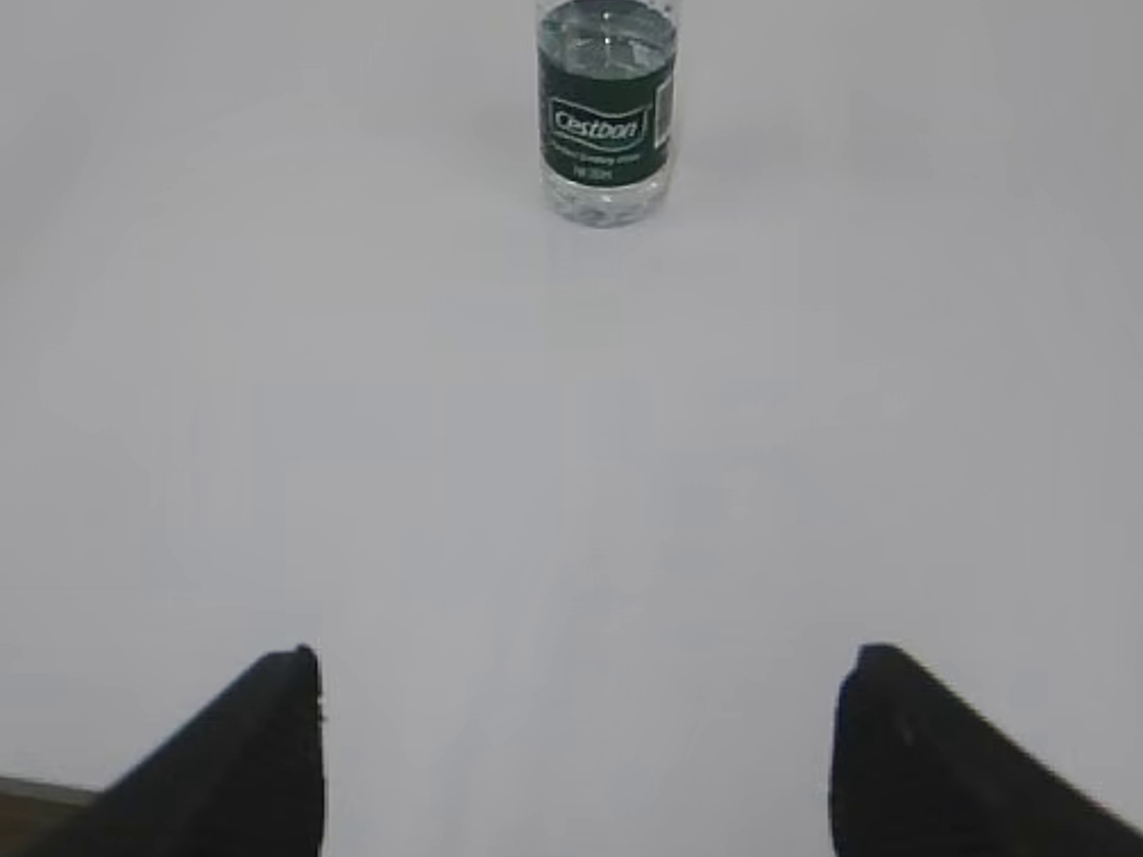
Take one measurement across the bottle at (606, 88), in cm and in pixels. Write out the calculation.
Physical span ≈ 5.7 cm
Edges: (538, 88), (674, 88)
Span in the image = 674 - 538 = 136 px
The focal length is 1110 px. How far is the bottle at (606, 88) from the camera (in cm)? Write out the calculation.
Distance from the camera = focal length * physical span / span in the image = 1110 * 5.7 / 136 = 46.5 cm
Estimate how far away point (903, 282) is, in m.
0.485
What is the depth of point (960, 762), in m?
0.091
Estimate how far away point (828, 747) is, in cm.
35.6
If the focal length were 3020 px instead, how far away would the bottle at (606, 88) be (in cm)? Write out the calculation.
Distance from the camera = focal length * physical span / span in the image = 3020 * 5.7 / 136 = 126.6 cm
